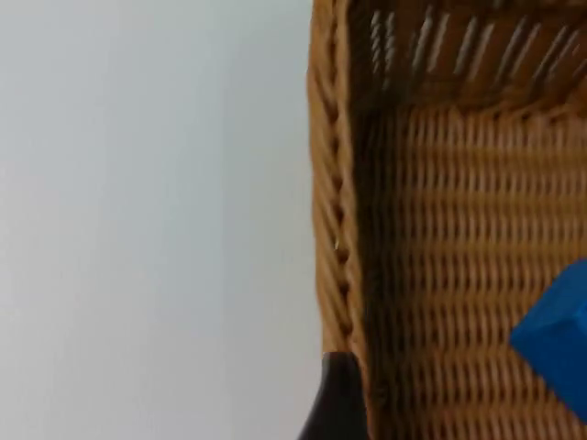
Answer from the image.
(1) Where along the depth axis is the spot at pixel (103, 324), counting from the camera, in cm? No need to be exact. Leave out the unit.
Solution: 25
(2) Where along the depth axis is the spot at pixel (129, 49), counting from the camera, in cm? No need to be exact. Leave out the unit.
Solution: 29
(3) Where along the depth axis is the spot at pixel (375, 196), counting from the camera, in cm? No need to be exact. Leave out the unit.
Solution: 28
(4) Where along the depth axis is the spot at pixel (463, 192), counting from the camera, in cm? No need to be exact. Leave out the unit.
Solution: 29
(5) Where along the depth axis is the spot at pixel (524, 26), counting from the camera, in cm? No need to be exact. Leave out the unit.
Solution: 26
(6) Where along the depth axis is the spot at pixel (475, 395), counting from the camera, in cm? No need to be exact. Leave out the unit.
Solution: 26
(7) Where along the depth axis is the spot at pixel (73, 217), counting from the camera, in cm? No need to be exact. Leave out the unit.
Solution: 26
